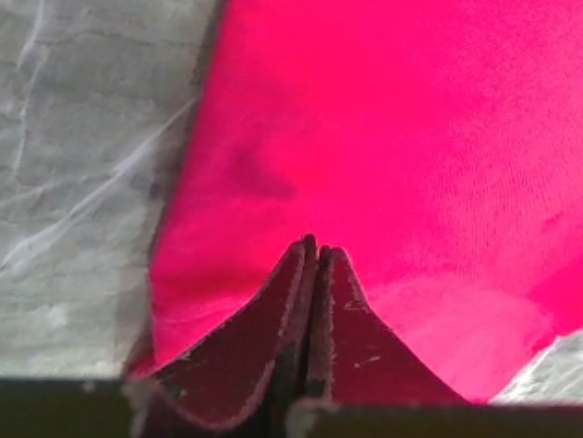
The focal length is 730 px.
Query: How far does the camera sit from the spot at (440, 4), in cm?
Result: Around 15.7 centimetres.
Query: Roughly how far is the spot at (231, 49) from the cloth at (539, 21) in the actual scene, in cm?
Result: Around 8.3 centimetres.
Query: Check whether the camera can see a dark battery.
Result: No.
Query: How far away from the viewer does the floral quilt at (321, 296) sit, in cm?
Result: No floral quilt visible.
